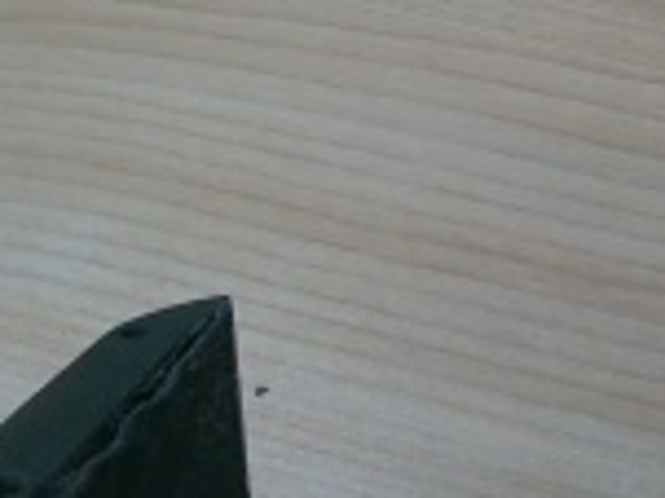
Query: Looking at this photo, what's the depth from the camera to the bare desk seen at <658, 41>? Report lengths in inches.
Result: Depth: 7.2 in.
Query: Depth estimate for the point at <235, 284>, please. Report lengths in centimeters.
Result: Around 16.6 cm.
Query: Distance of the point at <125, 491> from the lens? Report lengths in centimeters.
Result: Its depth is about 7.6 cm.
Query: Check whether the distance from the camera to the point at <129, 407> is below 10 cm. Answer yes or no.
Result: Yes.
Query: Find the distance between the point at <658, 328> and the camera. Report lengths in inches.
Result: About 5.7 in.
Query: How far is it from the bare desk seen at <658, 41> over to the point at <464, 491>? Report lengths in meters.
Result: It comes to 0.101 m.
